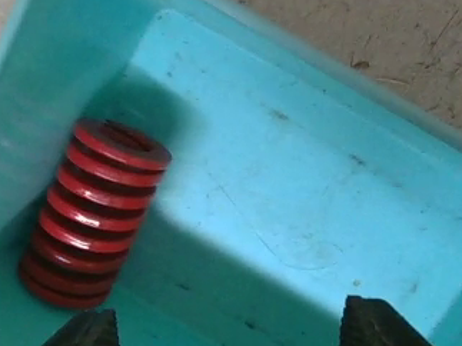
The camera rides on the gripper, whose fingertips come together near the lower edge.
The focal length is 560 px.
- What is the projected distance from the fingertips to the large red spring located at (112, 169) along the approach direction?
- 61 mm
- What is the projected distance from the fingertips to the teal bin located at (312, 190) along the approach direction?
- 79 mm
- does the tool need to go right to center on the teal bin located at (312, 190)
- Yes
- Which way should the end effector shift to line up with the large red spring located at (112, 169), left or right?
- Left
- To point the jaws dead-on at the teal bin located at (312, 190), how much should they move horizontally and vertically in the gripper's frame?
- 28 mm right, 21 mm down
